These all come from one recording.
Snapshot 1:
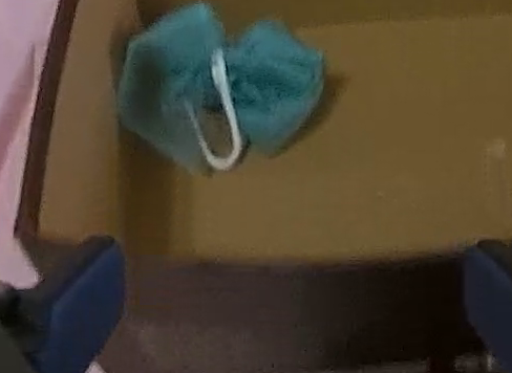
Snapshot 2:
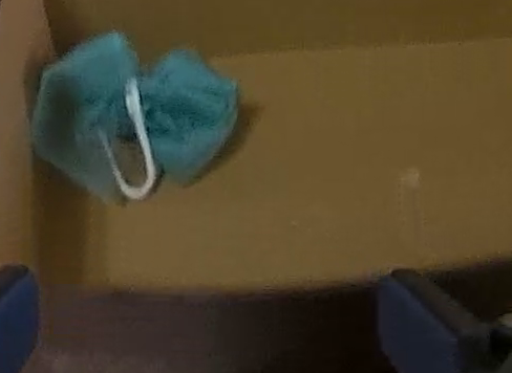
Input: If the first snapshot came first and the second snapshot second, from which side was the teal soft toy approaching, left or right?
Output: right
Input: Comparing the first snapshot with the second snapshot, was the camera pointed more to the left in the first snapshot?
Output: yes
